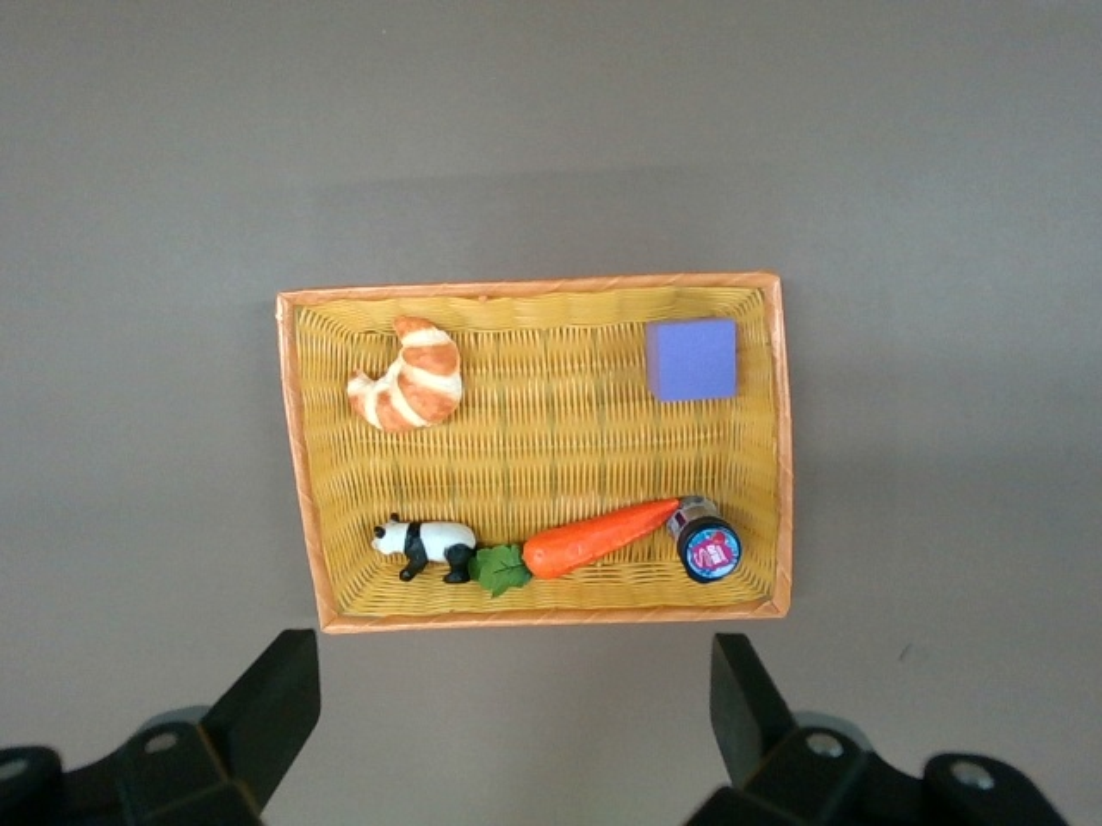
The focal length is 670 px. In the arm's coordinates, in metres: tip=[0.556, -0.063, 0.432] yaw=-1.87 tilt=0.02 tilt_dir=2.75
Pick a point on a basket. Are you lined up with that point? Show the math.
Basket: at (560, 437)
Going straight down, the gripper lands at: (546, 435)
Gap right in the picture ≈ 0.012 m
Gap up in the picture ≈ -0.002 m
Picture right, in the arm's axes = (cos(yaw), sin(yaw)) = (cos(-1.87), sin(-1.87)) = (-0.295, -0.956)
Picture up, in the arm's axes = (-sin(yaw), cos(yaw)) = (0.956, -0.295)
Move = gap right × picture right + gap up × picture up = 0.012 × (-0.295, -0.956) + (-0.002) × (0.956, -0.295) = (-0.005, -0.011) m
New position = tip + move = (0.556, -0.063) + (-0.005, -0.011) = (0.551, -0.074) m
Length of the move = √((-0.005)² + (-0.011)²) = 0.012 m
Lined up (within 0.02 m)? 0.012 < 0.02, so yes
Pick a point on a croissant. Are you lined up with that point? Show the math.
Croissant: at (419, 391)
Going straight down, the gripper lands at: (546, 435)
Gap right in the picture ≈ -0.101 m
Gap up in the picture ≈ 0.044 m
Picture right, in the arm's axes = (cos(yaw), sin(yaw)) = (cos(-1.87), sin(-1.87)) = (-0.295, -0.956)
Picture up, in the arm's axes = (-sin(yaw), cos(yaw)) = (0.956, -0.295)
Move = gap right × picture right + gap up × picture up = -0.101 × (-0.295, -0.956) + 0.044 × (0.956, -0.295) = (0.072, 0.084) m
New position = tip + move = (0.556, -0.063) + (0.072, 0.084) = (0.628, 0.021) m
Length of the move = √(0.072² + 0.084²) = 0.111 m
Lined up (within 0.02 m)? 0.111 ≥ 0.02, so no
